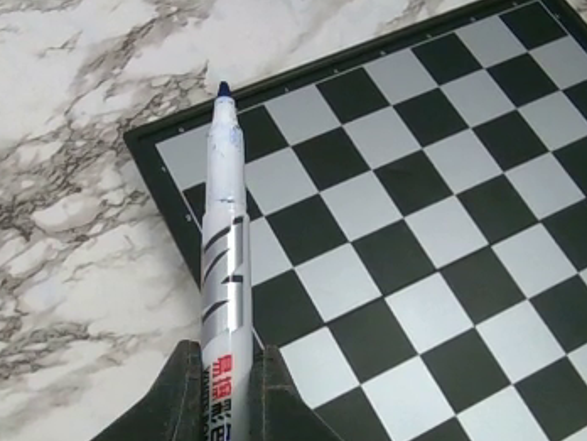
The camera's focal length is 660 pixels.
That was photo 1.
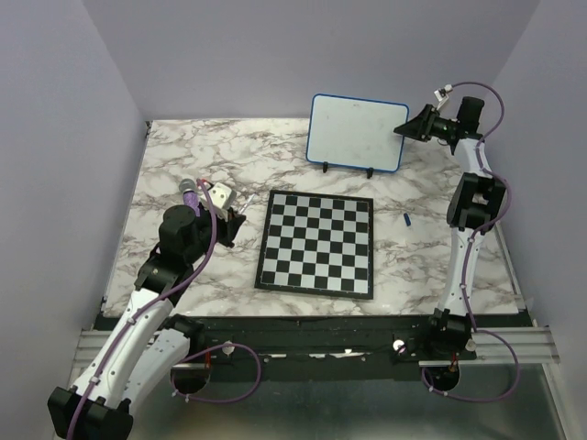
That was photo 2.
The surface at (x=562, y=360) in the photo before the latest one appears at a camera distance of 13.7 inches.
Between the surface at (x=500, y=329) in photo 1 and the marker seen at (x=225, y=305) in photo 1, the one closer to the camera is the marker seen at (x=225, y=305) in photo 1.
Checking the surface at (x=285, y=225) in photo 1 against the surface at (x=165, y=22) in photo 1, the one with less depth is the surface at (x=285, y=225) in photo 1.
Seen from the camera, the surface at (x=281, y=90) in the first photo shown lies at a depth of 16.5 inches.
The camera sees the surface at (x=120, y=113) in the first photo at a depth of 16.8 inches.
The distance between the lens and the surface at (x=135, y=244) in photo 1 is 15.1 inches.
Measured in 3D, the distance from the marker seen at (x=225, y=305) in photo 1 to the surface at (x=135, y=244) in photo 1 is 10.6 inches.
